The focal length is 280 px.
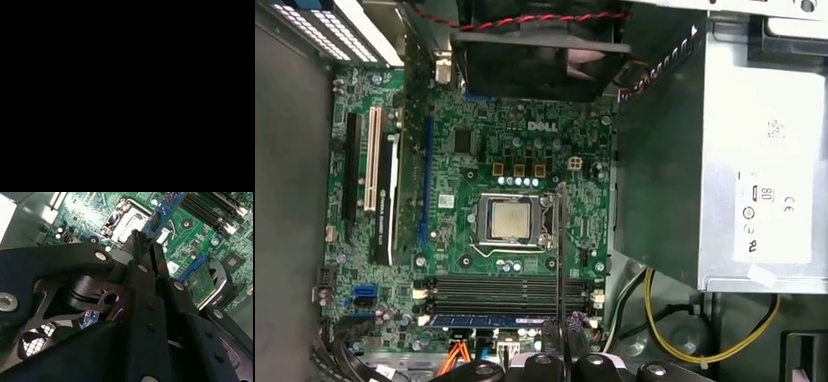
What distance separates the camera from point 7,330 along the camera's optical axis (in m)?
0.07

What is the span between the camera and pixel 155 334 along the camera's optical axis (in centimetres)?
8.6

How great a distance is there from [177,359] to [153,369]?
21 millimetres

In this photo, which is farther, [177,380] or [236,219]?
[236,219]

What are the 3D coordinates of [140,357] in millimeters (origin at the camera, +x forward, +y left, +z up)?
(74, -4, -18)

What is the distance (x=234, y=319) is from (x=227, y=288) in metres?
0.11

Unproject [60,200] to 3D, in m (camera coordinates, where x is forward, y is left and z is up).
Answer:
(0.307, 0.073, 0.097)

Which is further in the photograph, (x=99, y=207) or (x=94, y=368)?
(x=99, y=207)

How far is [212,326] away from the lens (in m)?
0.10

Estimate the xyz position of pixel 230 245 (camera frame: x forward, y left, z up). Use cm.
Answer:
(31.4, -11.7, 4.6)

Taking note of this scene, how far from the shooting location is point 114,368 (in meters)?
0.08

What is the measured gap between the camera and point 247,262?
1.060 ft

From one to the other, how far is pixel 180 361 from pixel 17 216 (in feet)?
0.46

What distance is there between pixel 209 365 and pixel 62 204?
0.27m

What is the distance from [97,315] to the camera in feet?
0.39

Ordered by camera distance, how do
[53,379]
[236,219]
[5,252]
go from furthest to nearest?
[236,219]
[5,252]
[53,379]

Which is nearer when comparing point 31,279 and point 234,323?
point 31,279

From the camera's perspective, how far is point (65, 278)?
4.02 inches

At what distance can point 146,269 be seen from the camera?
0.435 feet

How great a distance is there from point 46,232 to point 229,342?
0.27 metres

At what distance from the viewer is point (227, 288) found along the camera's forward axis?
26.5 centimetres

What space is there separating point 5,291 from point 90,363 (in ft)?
0.10

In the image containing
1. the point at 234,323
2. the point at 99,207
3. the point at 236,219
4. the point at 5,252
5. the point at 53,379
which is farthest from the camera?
the point at 99,207
